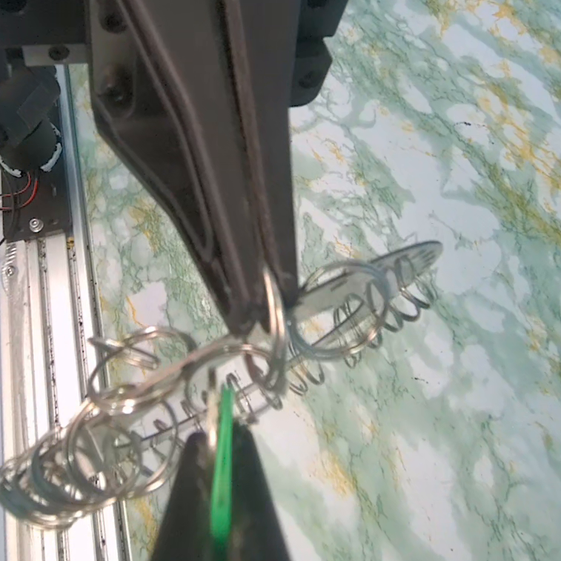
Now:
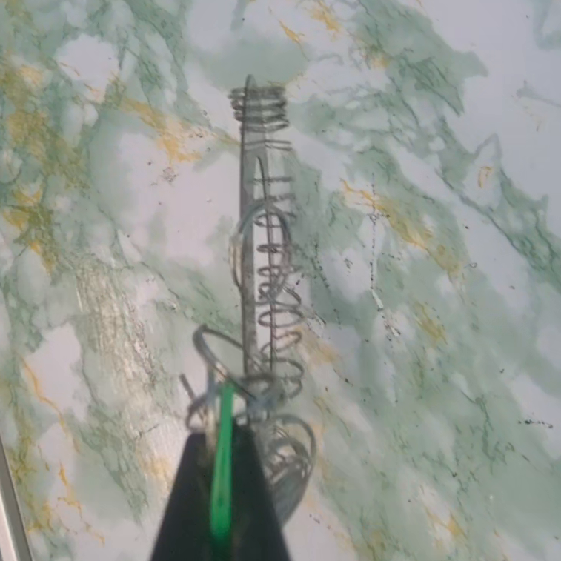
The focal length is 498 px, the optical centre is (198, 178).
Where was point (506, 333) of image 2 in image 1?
[411, 335]
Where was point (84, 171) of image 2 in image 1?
hidden
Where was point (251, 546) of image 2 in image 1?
on the gripper
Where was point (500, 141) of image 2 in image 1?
[419, 237]
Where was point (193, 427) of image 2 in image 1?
[230, 355]
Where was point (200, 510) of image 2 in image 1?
on the gripper
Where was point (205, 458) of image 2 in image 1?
on the gripper
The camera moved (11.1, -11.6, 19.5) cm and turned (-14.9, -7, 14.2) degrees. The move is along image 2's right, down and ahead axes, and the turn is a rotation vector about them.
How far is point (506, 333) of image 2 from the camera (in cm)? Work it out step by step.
In image 1: (411, 335)
Lens distortion: small, but non-square pixels can throw off triangulation
Depth by eye ≈ 25.6 cm
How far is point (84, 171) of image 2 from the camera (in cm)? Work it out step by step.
In image 1: hidden, so can't triangulate
Depth by eye ≈ 32.2 cm
